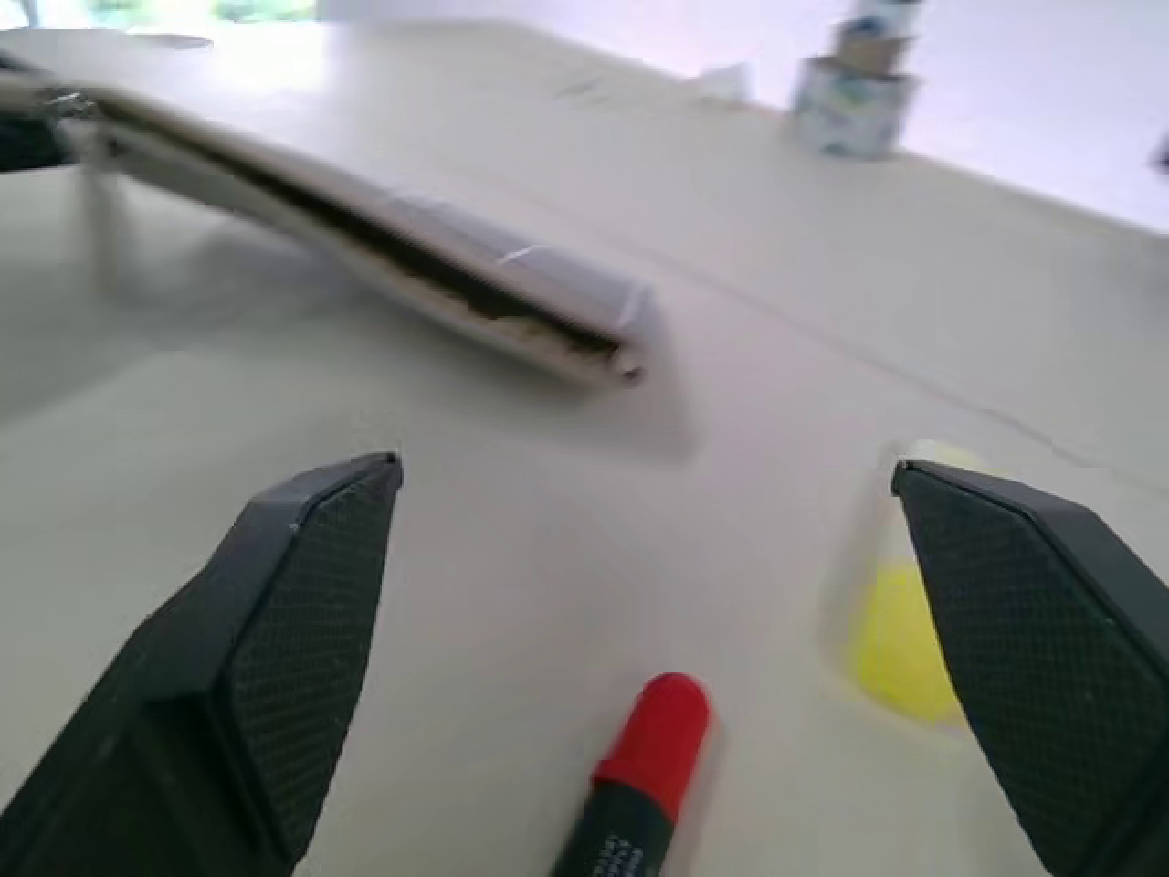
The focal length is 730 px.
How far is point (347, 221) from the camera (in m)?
0.219
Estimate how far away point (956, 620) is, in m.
0.085
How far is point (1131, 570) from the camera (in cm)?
6.6
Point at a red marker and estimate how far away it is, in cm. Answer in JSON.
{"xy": [623, 832], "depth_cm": 12.6}
